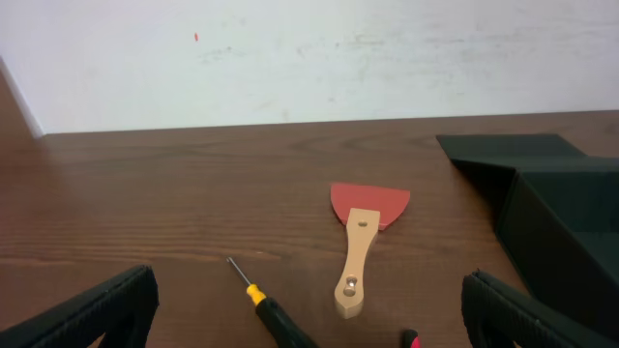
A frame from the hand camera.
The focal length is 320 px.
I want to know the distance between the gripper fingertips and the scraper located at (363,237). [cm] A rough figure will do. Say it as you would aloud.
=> Twenty-three centimetres
